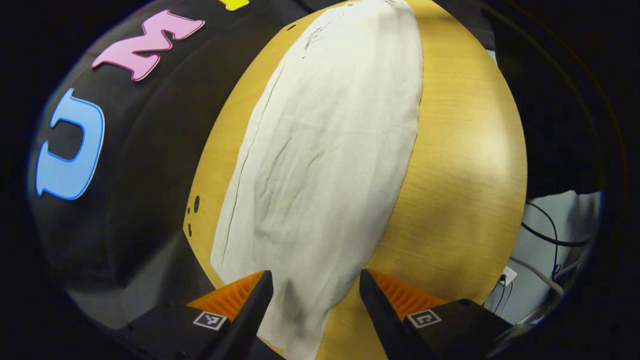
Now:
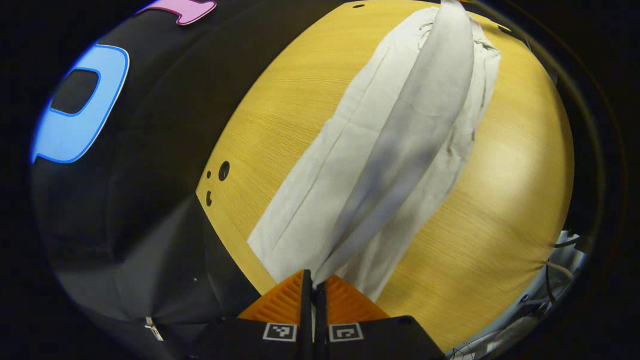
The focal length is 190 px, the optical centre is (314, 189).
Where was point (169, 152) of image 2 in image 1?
[160, 190]
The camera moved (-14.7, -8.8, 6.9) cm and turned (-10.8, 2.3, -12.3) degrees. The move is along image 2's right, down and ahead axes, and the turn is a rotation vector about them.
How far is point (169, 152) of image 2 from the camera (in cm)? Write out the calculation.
Same point in image 1: (160, 190)
Lens distortion: too large to triangulate
Depth by eye ≈ 38.0 cm
